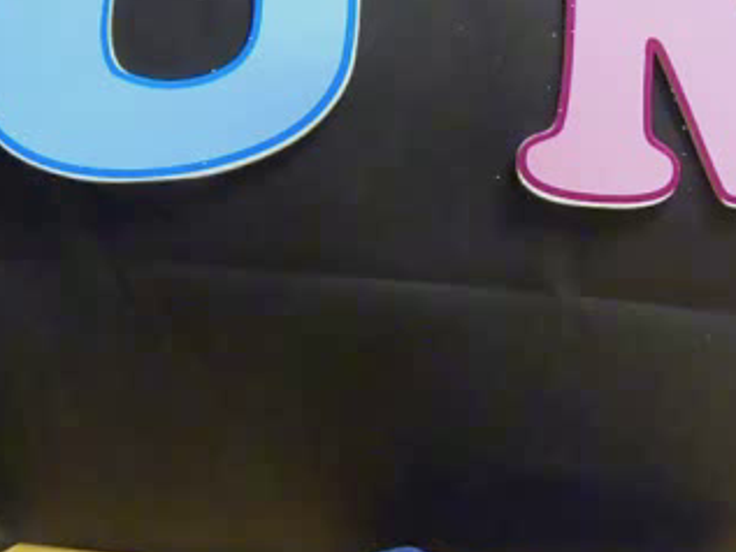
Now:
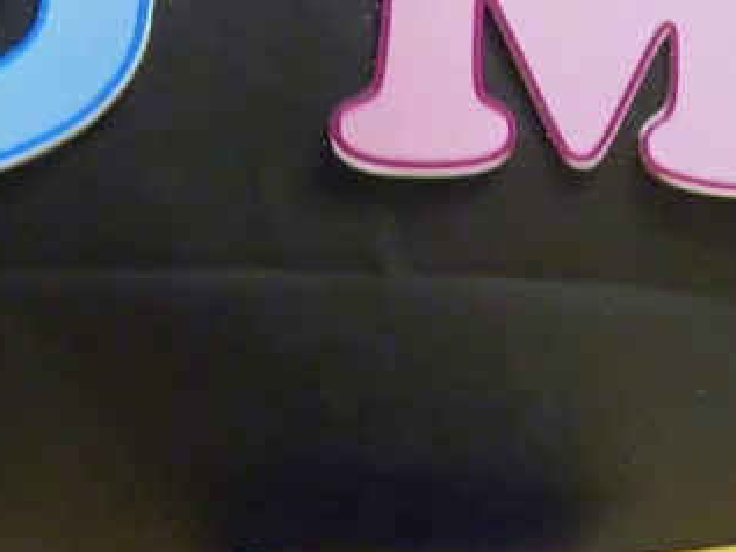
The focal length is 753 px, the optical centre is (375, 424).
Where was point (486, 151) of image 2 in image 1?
[653, 188]
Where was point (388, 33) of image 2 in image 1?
[570, 75]
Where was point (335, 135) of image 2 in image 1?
[521, 166]
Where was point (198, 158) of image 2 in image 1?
[395, 178]
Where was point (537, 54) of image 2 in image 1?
[699, 100]
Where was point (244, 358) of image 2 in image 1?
[424, 363]
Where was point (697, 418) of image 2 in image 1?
out of view
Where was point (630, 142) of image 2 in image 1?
out of view
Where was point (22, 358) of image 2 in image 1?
[213, 349]
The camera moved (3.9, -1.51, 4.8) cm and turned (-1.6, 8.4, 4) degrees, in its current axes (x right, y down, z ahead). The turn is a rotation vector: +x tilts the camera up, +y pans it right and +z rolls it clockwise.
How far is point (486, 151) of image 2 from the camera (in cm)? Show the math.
Match in image 1: (653, 188)
Lens distortion: too large to triangulate
Depth by eye: about 45.5 cm
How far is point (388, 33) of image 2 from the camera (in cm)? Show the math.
Match in image 1: (570, 75)
Lens distortion: too large to triangulate
Depth by eye: about 41.6 cm
